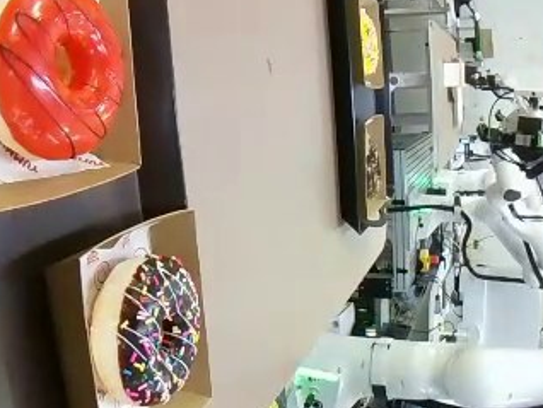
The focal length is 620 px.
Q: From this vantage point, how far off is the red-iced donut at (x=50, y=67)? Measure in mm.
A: Roughly 267 millimeters.
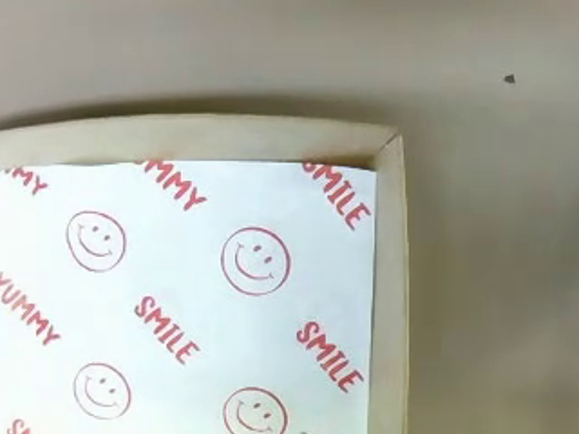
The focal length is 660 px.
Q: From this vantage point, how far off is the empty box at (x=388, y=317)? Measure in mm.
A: Roughly 157 millimeters.
